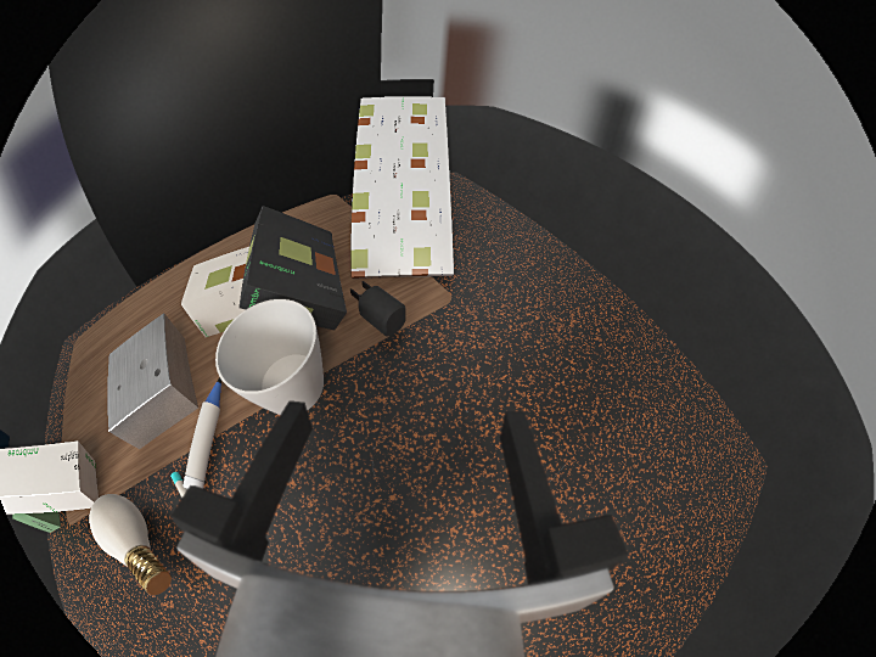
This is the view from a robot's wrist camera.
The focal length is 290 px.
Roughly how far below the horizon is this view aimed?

Approx. 52°

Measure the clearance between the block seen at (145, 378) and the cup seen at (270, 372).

Approx. 5.5 centimeters

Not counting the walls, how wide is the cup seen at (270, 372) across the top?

Approx. 6.7 centimeters

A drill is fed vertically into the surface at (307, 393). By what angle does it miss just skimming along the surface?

Approx. 11°

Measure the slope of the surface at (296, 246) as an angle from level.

Approx. 39°

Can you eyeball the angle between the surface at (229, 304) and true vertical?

Approx. 0°

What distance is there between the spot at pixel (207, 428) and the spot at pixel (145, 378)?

Approx. 7.0 centimeters

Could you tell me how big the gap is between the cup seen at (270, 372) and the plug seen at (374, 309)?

Approx. 4.7 centimeters

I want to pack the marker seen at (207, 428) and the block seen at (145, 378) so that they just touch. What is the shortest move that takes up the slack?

Approx. 1.3 centimeters

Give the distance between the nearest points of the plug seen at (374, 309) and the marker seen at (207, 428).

Approx. 12.7 centimeters

